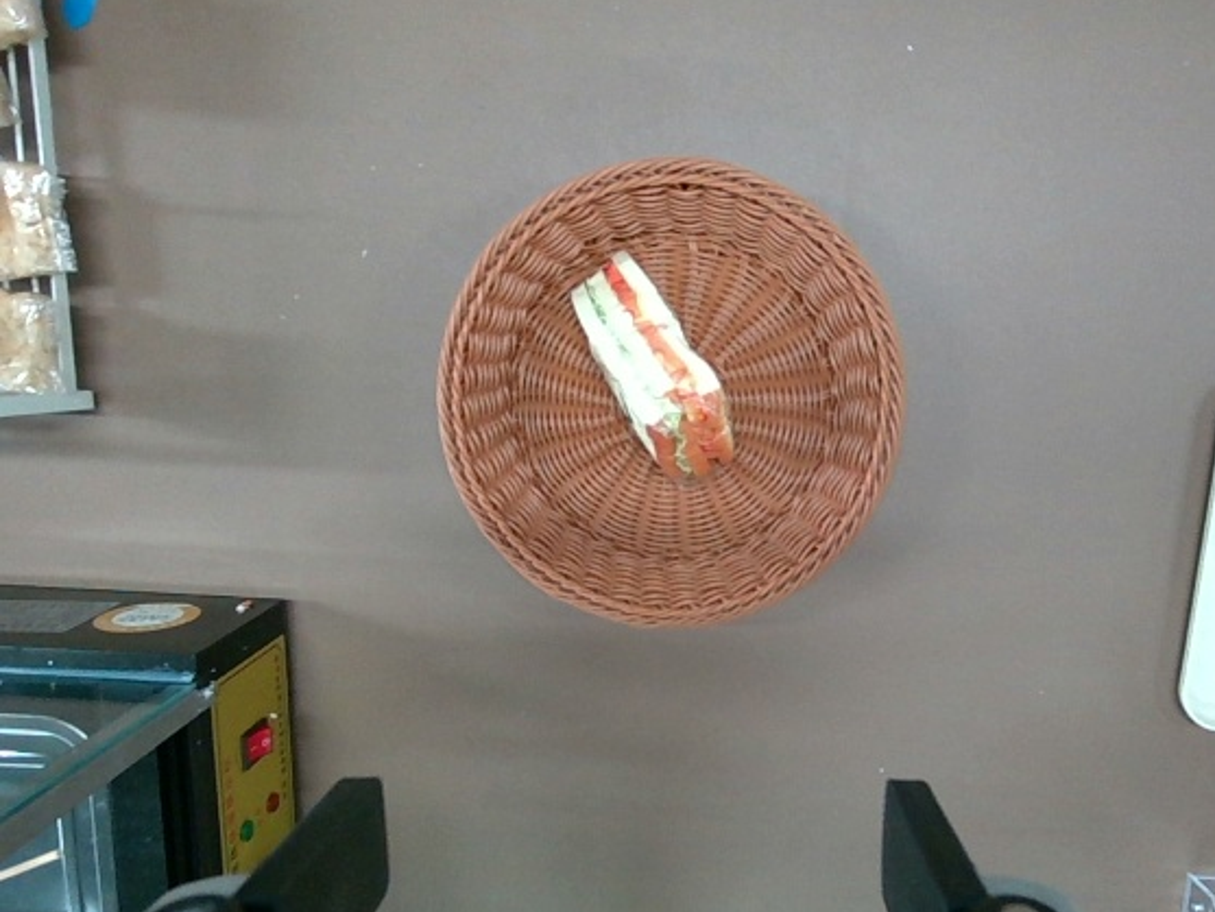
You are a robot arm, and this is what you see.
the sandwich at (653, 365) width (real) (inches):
2.0
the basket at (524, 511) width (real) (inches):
11.6
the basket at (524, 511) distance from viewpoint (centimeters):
57.3
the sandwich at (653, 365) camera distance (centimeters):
47.9
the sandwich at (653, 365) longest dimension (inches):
5.8
